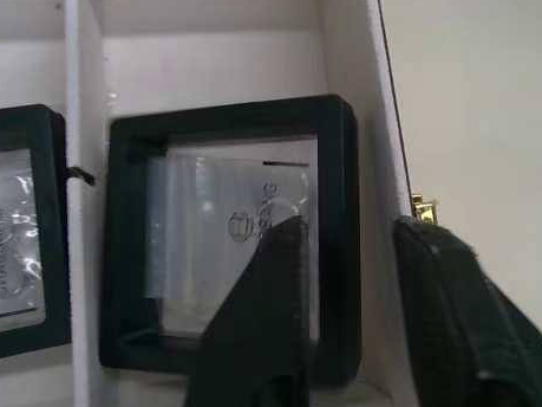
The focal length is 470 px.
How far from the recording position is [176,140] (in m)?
0.127

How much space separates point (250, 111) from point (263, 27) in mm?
61

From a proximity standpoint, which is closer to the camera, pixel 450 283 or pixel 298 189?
pixel 450 283

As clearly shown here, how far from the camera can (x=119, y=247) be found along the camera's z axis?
0.131 m

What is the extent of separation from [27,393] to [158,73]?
10.4 cm

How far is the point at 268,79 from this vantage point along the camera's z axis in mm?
162

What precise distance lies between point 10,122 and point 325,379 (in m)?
0.111

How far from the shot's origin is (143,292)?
0.439ft

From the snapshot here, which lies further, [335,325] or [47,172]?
[47,172]

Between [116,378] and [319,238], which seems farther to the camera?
[116,378]

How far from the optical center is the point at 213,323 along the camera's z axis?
6.9 cm

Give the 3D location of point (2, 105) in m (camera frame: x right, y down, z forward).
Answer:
(-0.086, -0.031, 0.154)

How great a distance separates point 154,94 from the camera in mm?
158

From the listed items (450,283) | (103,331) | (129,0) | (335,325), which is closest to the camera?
(450,283)

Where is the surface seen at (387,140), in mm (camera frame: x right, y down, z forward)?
(28, -15, 111)

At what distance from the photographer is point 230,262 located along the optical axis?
11.6cm

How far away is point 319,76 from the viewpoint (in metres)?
0.163

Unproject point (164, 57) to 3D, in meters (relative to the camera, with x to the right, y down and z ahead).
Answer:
(-0.036, -0.050, 0.161)

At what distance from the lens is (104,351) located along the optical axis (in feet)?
0.417

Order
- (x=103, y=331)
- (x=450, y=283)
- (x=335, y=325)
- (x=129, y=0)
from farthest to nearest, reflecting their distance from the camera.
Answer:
1. (x=129, y=0)
2. (x=103, y=331)
3. (x=335, y=325)
4. (x=450, y=283)

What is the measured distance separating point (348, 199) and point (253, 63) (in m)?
0.079

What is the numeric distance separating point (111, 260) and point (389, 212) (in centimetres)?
7.6
